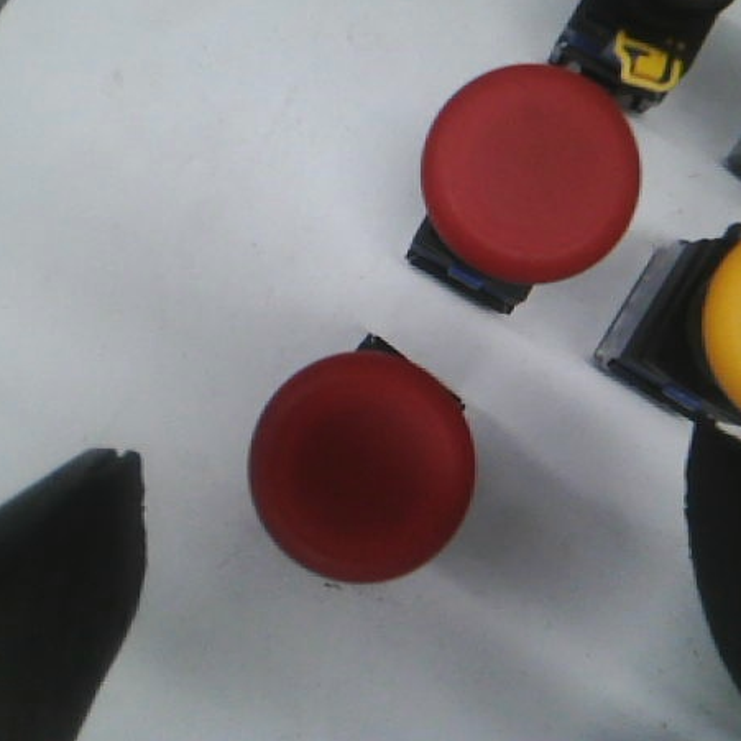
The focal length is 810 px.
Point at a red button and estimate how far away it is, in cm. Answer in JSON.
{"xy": [531, 151], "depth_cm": 14.0}
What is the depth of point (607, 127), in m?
0.140
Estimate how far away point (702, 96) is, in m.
0.218
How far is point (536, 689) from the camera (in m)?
0.209
